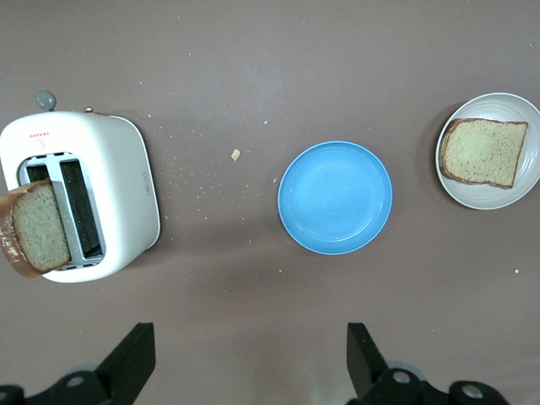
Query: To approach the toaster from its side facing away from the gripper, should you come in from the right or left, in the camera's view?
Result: left
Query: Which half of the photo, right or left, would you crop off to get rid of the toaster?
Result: left
